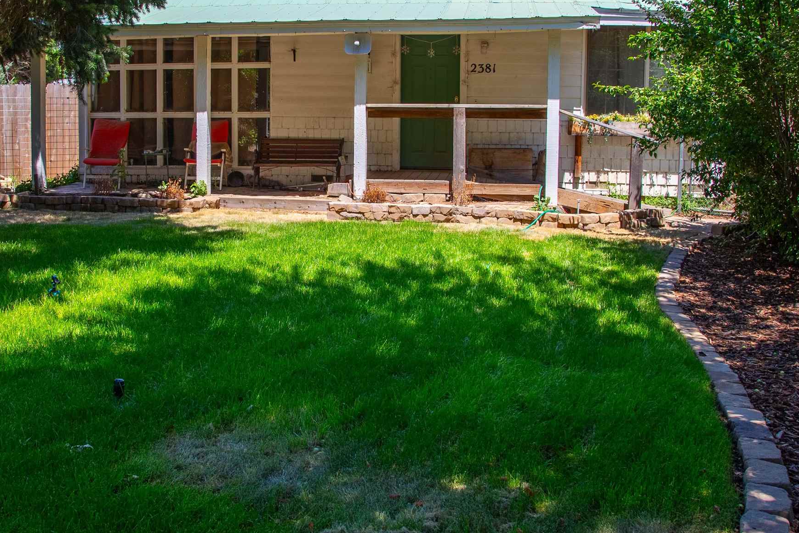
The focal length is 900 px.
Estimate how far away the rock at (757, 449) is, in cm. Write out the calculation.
Edges: (739, 448), (780, 450)
Physical span ≈ 18.8 cm
Span in the image = √((780 - 739)² + (450 - 448)²) = 41 px
Distance from the camera = focal length × physical span / span in the image = 900 × 18.8 / 41 = 412.7 cm
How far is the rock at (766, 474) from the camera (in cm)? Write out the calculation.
Edges: (743, 476), (790, 483)
Physical span ≈ 20.8 cm
Span in the image = √((790 - 743)² + (483 - 476)²) = 48 px
Distance from the camera = focal length × physical span / span in the image = 900 × 20.8 / 48 = 390.0 cm
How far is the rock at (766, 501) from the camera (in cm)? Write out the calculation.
Edges: (745, 495), (791, 504)
Physical span ≈ 19.5 cm
Span in the image = √((791 - 745)² + (504 - 495)²) = 47 px
Distance from the camera = focal length × physical span / span in the image = 900 × 19.5 / 47 = 373.4 cm
